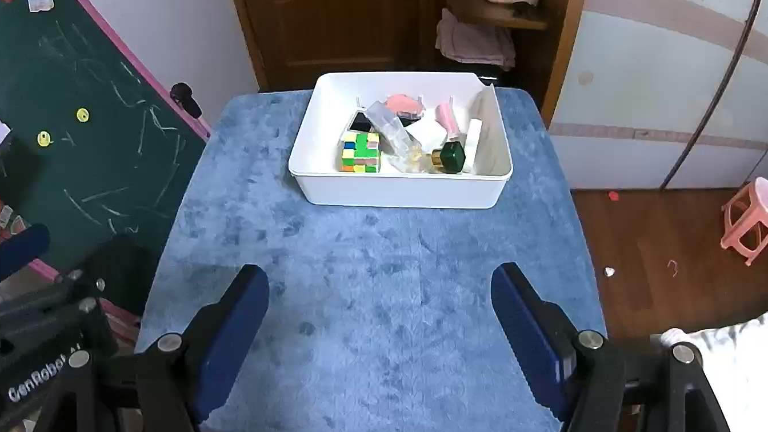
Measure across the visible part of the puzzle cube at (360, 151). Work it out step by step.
Actual size ~ 5.5 cm
Edge pixels: (341, 151), (379, 151)
Size in the image = 379 - 341 = 38 px
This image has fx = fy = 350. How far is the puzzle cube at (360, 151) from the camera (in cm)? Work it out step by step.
Depth = focal length * actual size / size in the image = 350 * 5.5 / 38 = 50.7 cm
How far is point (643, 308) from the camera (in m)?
0.911
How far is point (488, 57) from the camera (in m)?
1.100
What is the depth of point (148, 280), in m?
0.561
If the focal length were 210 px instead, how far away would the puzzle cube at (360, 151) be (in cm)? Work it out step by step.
Depth = focal length * actual size / size in the image = 210 * 5.5 / 38 = 30.4 cm
